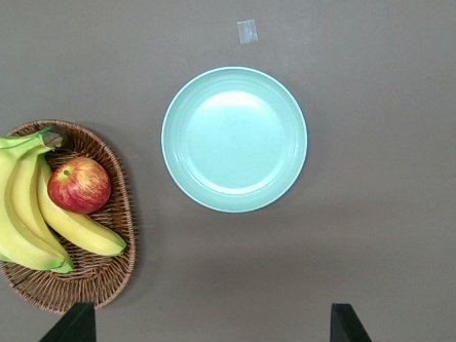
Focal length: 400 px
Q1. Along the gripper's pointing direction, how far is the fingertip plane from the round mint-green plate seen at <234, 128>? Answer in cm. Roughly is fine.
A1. Around 40 cm

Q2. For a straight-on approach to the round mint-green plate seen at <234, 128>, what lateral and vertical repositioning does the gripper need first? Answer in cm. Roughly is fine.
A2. Right: 0 cm, then up: 7 cm

